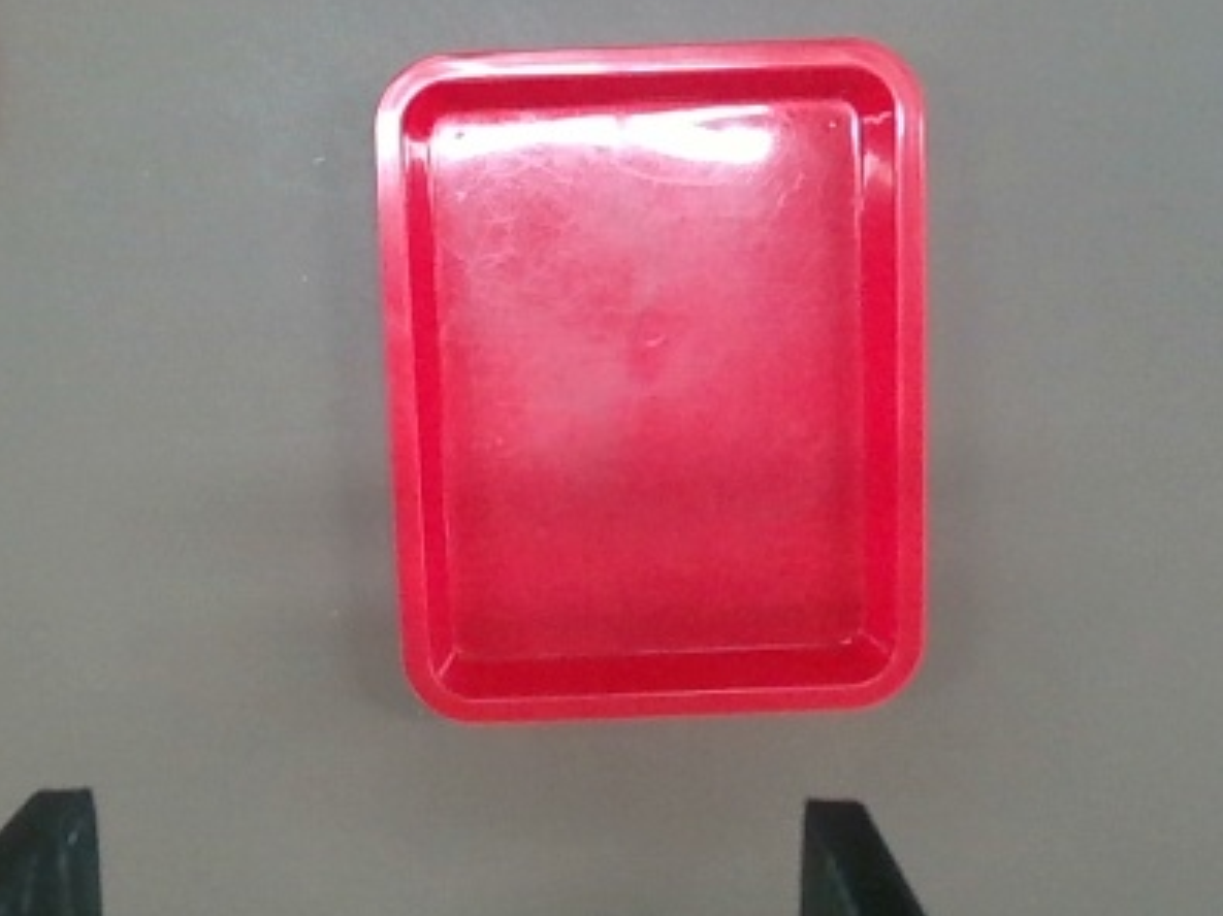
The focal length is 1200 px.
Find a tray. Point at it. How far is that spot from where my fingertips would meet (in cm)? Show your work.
Where the fingertips would meet: at (461, 824), depth ~ 16.4 cm
Tray: at (651, 252), depth ~ 61.0 cm
Forward = object depth - fingertip depth = 61.0 - 16.4 = 44.6 cm
Right of the fingertips ~ 6.7 cm
Down from the fingertips ~ -12.9 cm
Distance = sqrt(forward**2 + right**2 + down**2) = sqrt(44.6**2 + 6.7**2 + (-12.9)**2) = 46.9 cm
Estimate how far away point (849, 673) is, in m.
0.614
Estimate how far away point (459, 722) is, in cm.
61.1
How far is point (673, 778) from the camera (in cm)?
64.4
